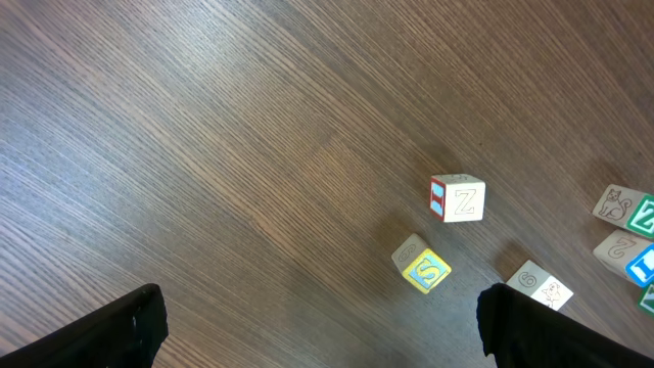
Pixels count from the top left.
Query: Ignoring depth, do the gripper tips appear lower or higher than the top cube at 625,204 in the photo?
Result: lower
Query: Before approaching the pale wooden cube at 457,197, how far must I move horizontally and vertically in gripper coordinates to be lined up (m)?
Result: 0.095 m to the right / 0.043 m down
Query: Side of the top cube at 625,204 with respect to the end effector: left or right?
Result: right
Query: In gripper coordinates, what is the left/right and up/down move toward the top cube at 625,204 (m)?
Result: 0.240 m to the right / 0.058 m down
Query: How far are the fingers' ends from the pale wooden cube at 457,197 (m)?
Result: 0.177 m
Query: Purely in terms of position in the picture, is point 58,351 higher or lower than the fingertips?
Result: lower
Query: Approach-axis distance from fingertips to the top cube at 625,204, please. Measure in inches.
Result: 6.3 in
